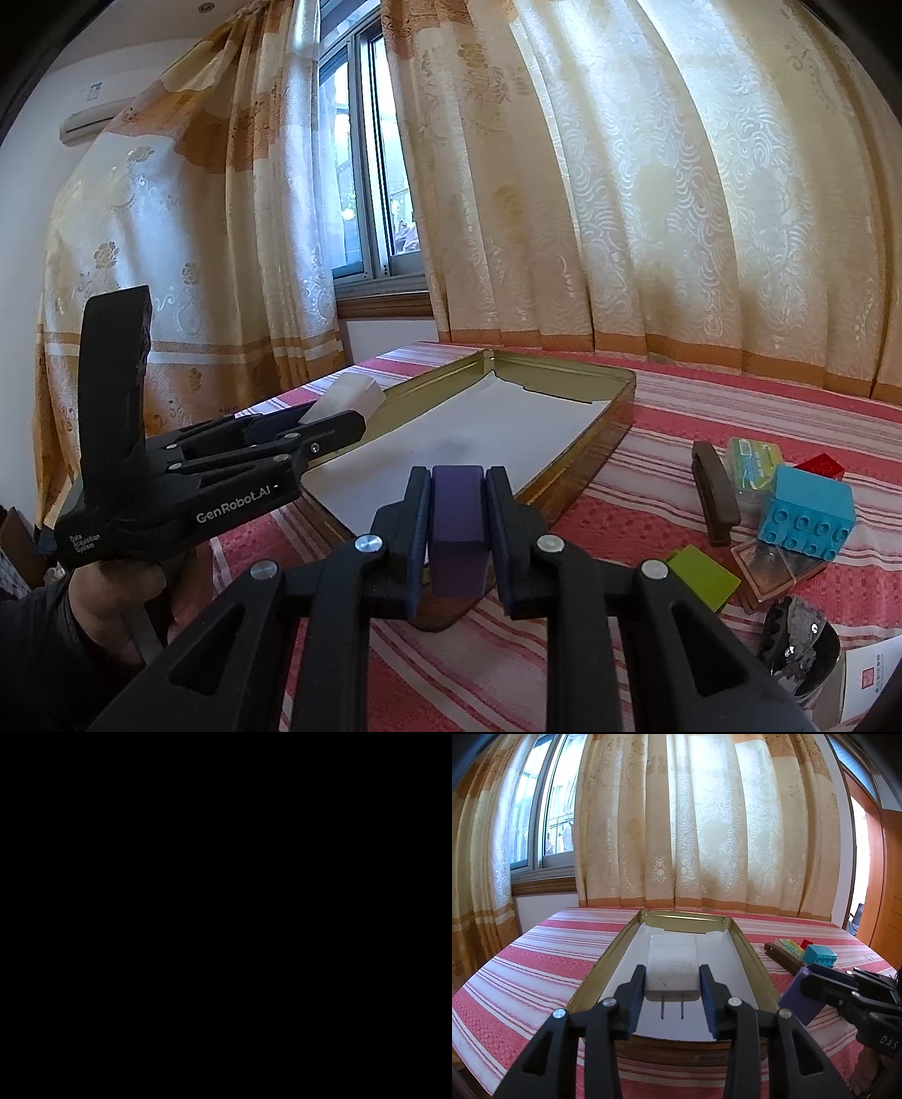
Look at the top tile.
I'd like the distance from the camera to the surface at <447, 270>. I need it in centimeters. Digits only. 65.8
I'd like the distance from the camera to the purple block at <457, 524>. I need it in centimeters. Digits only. 9.1
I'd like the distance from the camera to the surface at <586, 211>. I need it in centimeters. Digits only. 43.0
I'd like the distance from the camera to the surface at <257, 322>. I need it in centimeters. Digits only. 108.0
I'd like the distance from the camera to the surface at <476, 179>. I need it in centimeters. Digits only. 52.4
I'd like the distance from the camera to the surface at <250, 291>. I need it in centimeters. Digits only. 103.3
